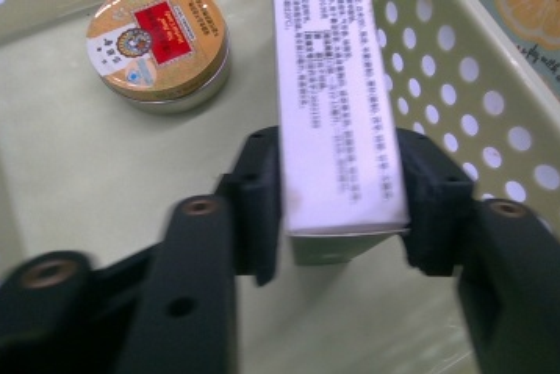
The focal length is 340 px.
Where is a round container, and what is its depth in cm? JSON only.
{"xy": [157, 41], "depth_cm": 17.1}
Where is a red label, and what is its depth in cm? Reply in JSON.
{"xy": [157, 21], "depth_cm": 17.4}
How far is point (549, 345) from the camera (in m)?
0.046
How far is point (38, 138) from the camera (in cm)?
17.8
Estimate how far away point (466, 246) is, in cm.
7.2
